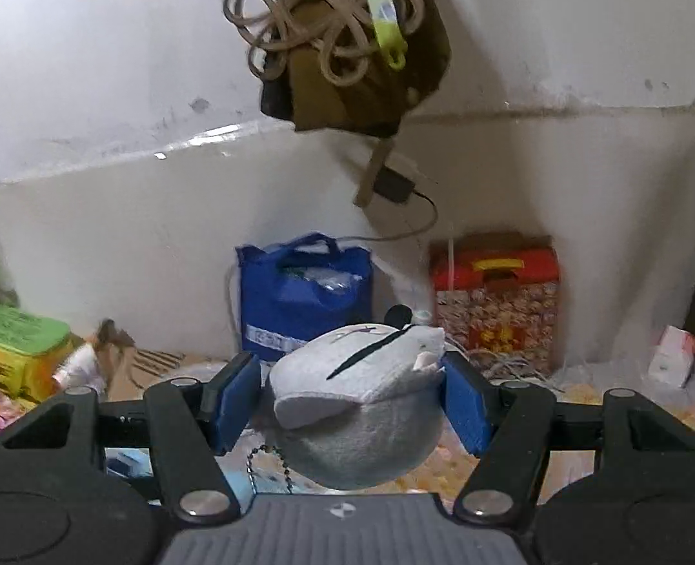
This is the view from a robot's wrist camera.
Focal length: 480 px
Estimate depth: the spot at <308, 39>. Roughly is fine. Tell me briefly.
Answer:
Relative to the camera, the spot at <308, 39> sits at a depth of 24 inches.
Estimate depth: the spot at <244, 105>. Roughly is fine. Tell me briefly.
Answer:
Relative to the camera, the spot at <244, 105> sits at a depth of 34 inches.
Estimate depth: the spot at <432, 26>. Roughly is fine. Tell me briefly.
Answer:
Relative to the camera, the spot at <432, 26> sits at a depth of 24 inches.
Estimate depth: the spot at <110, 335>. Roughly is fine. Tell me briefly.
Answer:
Relative to the camera, the spot at <110, 335> sits at a depth of 40 inches.
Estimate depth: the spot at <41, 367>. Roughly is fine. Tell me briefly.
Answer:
Relative to the camera, the spot at <41, 367> sits at a depth of 36 inches.
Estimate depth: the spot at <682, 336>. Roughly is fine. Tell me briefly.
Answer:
Relative to the camera, the spot at <682, 336> sits at a depth of 36 inches.
